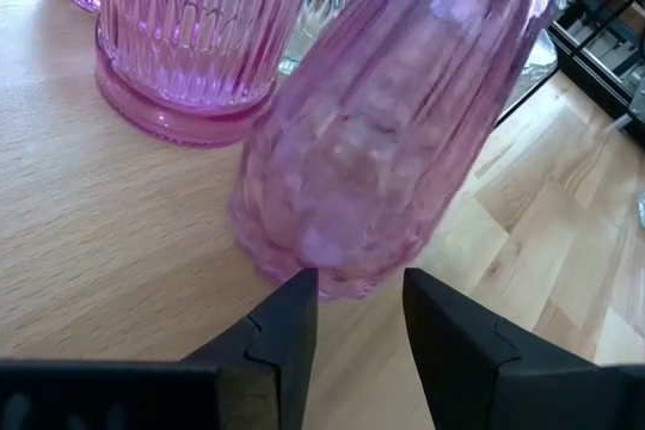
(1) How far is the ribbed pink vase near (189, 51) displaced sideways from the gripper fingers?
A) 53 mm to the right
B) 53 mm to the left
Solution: B) 53 mm to the left
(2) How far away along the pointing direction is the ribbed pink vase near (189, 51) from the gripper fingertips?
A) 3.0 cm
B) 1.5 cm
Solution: A) 3.0 cm
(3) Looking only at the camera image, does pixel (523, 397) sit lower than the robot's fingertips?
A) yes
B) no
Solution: A) yes
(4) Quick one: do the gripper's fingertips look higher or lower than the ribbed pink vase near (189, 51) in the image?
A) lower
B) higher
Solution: A) lower
